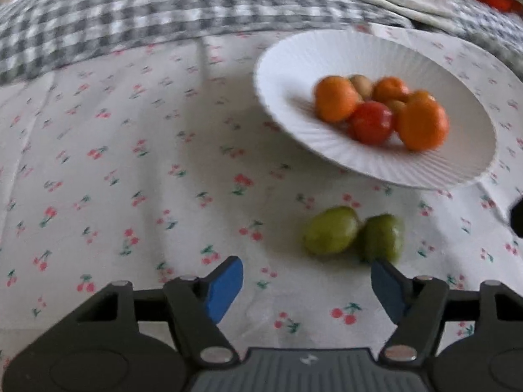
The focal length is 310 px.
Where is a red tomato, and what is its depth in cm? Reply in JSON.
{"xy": [371, 122], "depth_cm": 23.1}
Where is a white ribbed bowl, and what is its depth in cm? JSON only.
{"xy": [451, 163], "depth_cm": 22.3}
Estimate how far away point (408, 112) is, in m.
0.225
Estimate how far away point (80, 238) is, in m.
0.167
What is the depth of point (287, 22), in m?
0.347
